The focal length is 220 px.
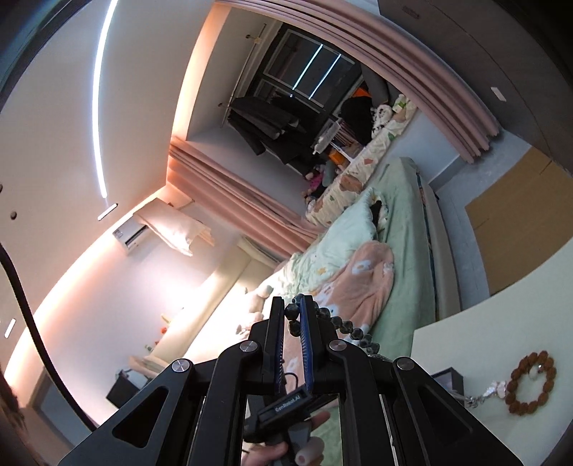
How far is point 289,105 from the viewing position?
2449 millimetres

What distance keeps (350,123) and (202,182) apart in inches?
67.61

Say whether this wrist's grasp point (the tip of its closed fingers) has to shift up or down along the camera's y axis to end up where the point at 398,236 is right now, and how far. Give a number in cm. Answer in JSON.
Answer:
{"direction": "up", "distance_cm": 7.7}

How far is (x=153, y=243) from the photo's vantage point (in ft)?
7.409

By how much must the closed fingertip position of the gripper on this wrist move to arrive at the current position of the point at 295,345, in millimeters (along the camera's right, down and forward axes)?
(22, 327, 628)

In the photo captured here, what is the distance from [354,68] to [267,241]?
2275mm

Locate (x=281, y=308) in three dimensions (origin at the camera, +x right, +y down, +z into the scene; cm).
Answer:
(-0.4, 3.2, 11.1)

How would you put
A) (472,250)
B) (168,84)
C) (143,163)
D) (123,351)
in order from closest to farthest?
(472,250)
(168,84)
(123,351)
(143,163)

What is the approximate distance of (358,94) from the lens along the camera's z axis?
186.4 cm

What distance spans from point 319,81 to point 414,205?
2177 mm

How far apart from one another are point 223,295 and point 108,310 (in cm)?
135.0

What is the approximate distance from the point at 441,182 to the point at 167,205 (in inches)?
114.54

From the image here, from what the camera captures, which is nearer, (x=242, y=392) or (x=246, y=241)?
(x=242, y=392)

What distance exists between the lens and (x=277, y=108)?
2.196 meters

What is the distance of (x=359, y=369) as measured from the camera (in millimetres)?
61

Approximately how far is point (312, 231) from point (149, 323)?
1.942 m

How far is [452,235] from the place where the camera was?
1059 mm

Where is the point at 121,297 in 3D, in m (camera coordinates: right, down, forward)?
(-1.790, 0.535, 1.807)

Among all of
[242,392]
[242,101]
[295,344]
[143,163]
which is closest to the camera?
[242,392]

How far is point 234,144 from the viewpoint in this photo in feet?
8.276

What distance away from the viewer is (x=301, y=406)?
0.182 metres

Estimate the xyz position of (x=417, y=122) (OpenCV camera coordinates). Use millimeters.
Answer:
(933, -910, 1222)

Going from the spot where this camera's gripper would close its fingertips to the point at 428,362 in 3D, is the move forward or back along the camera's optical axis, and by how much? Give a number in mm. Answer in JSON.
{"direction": "forward", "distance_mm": 197}

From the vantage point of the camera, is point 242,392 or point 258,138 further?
point 258,138

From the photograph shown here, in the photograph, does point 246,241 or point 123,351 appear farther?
point 246,241

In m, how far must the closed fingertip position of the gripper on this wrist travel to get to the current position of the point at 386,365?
0.072

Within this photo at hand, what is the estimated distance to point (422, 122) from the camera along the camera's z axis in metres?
1.203
